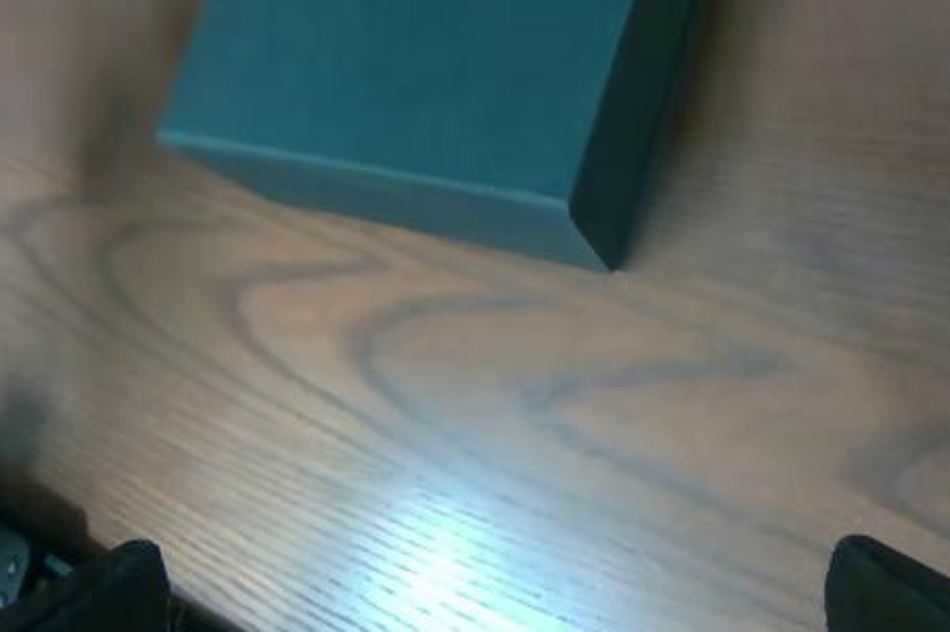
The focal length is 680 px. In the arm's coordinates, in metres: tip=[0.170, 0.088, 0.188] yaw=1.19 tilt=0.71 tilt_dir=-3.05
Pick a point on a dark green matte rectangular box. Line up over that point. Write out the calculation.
Dark green matte rectangular box: pixel (436, 101)
Going straight down, the gripper lands at: (667, 516)
Gap right in the image ≈ -0.066 m
Gap up in the image ≈ 0.150 m
Image right, in the arm's axes = (cos(yaw), sin(yaw)) = (cos(1.19), sin(1.19)) = (0.372, 0.928)
Image up, in the arm's axes = (-sin(yaw), cos(yaw)) = (-0.928, 0.372)
Move = gap right * image right + gap up * image up = -0.066 * (0.372, 0.928) + 0.150 * (-0.928, 0.372) = (-0.164, -0.005) m
New position = tip + move = (0.170, 0.088) + (-0.164, -0.005) = (0.006, 0.083) m
Distance to move = sqrt((-0.164)^2 + (-0.005)^2) = 0.164 m
Lined up already (within 0.02 m)? 0.164 >= 0.02, so no
